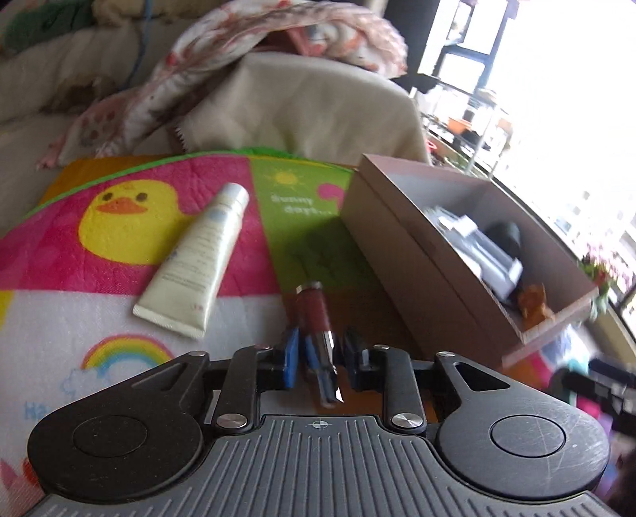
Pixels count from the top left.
- the white battery holder located at 473,243 depth value: 0.241 metres.
- the play mat located at 131,223 depth value: 0.204 metres.
- the point at 173,197 depth value: 0.245 metres.
- the cream tube located at 198,257 depth value: 0.179 metres.
- the dark red lip gloss tube located at 316,318 depth value: 0.138 metres.
- the pink box located at 402,255 depth value: 0.202 metres.
